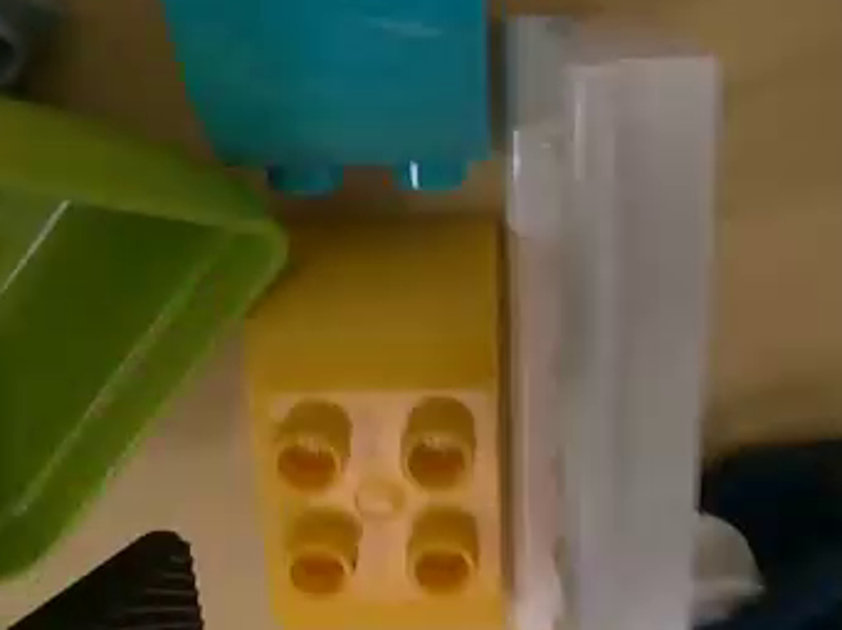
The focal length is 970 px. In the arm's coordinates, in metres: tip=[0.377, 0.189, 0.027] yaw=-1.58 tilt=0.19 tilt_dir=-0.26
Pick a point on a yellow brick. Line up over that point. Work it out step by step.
Yellow brick: at (379, 431)
Spot straight below the gripper: (516, 445)
Error right in the picture ~ -0.017 m
Error up in the picture ~ 0.003 m
Picture right, in the arm's axes = (cos(yaw), sin(yaw)) = (cos(-1.58), sin(-1.58)) = (-0.009, -1.000)
Picture up, in the arm's axes = (-sin(yaw), cos(yaw)) = (1.000, -0.009)
Move = error right * picture right + error up * picture up = -0.017 * (-0.009, -1.000) + 0.003 * (1.000, -0.009) = (0.003, 0.017) m
New position = tip + move = (0.377, 0.189) + (0.003, 0.017) = (0.380, 0.206) m
Distance to move = sqrt(0.003**2 + 0.017**2) = 0.017 m
Lined up to begin with (within 0.02 m)? 0.017 < 0.02, so yes
